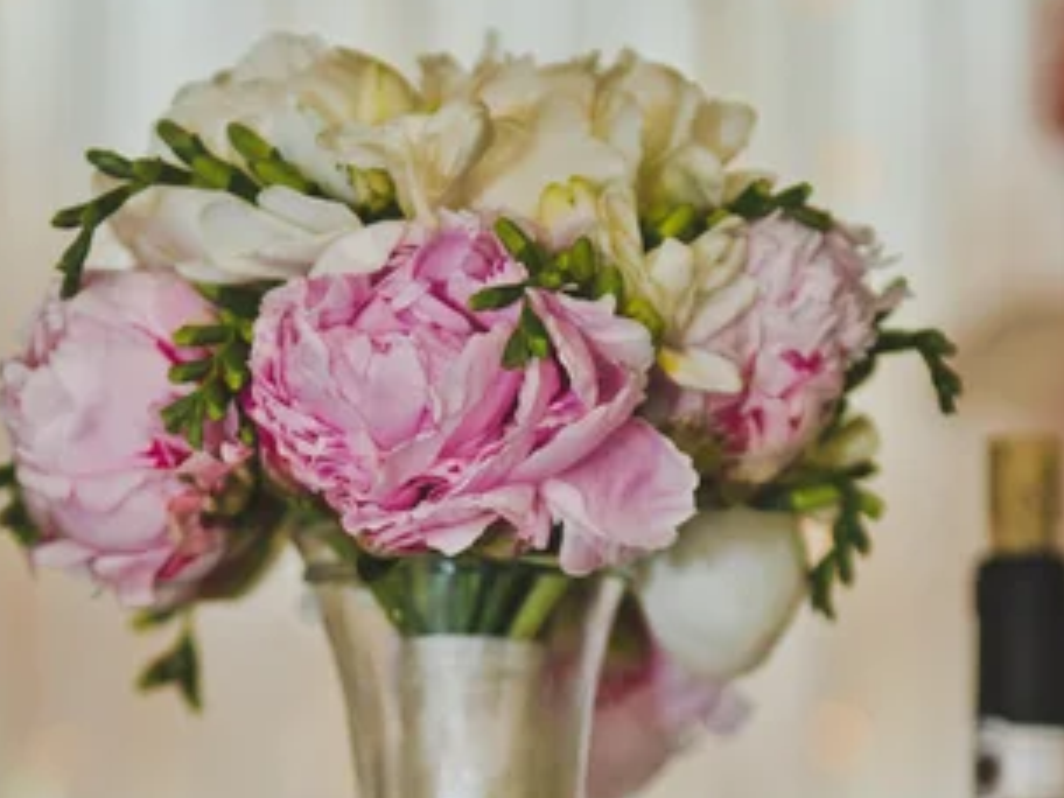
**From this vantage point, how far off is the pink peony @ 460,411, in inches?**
around 35.0 inches

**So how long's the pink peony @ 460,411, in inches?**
around 3.8 inches

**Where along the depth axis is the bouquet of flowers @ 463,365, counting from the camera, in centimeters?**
around 88.7 centimeters

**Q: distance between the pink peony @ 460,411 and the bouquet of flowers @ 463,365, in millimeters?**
around 10 millimeters

